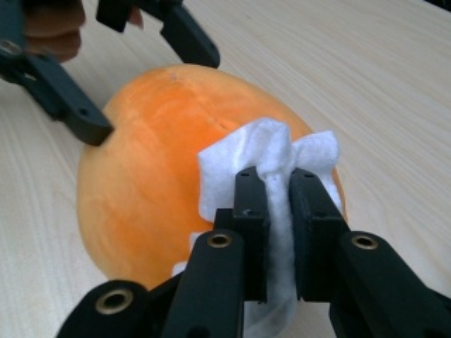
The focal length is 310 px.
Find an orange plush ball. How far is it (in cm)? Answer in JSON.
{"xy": [186, 103], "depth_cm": 11.2}
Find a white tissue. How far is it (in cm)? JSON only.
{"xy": [260, 145], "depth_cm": 10.0}
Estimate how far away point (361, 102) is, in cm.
29.3
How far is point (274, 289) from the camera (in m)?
0.09
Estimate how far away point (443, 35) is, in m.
0.39
